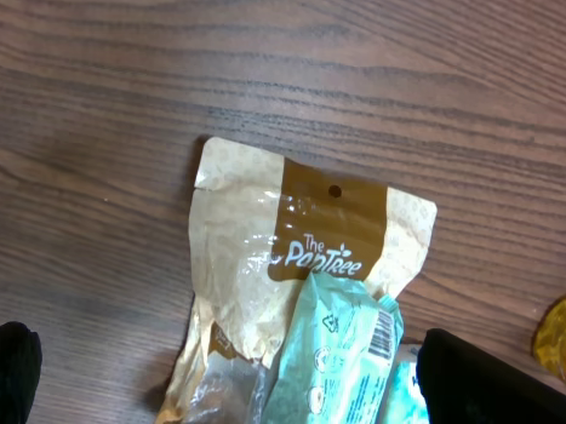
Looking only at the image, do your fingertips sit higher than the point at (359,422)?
yes
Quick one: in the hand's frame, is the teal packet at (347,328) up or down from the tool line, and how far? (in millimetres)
down: 72
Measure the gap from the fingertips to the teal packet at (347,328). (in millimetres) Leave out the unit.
126
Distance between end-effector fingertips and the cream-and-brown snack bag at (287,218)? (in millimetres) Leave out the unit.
113
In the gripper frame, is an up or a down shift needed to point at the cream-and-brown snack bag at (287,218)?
down
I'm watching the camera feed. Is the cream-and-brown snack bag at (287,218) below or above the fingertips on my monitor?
above
